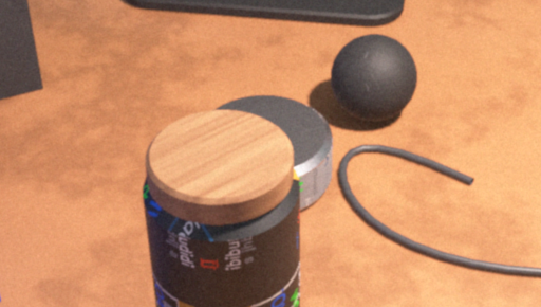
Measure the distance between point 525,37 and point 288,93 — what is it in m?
0.18

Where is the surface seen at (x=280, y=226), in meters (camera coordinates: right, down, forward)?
(0.004, 0.031, 0.472)

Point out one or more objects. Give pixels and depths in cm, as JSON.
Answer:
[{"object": "ball", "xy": [373, 77], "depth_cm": 69.3}, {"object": "jar", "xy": [225, 256], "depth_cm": 46.7}]

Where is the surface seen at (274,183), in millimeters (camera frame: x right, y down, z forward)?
(2, 13, 461)

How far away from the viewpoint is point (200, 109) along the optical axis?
746mm

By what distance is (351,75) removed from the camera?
698 mm

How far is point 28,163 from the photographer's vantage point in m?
0.70

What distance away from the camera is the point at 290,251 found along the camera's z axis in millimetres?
489

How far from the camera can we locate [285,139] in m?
0.48

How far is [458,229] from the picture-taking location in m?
0.65

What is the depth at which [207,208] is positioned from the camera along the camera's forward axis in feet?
1.49

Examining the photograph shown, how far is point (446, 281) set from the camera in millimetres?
617
